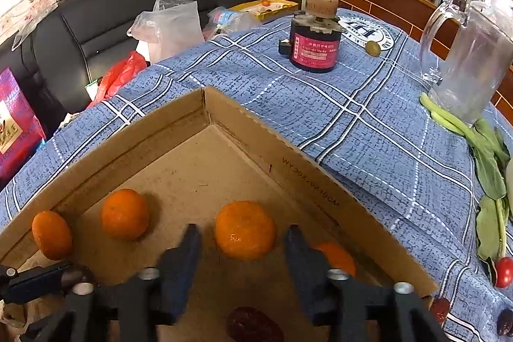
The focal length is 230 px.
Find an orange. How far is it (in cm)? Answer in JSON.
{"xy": [245, 235], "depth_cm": 11.4}
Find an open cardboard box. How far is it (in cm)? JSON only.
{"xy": [155, 136], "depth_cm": 16.1}
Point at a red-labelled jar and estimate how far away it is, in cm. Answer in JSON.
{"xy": [314, 39], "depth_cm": 20.1}
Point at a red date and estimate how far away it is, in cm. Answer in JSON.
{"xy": [255, 331], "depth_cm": 9.0}
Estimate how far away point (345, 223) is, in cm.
11.6
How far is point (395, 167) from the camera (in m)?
0.156
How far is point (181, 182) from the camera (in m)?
0.159
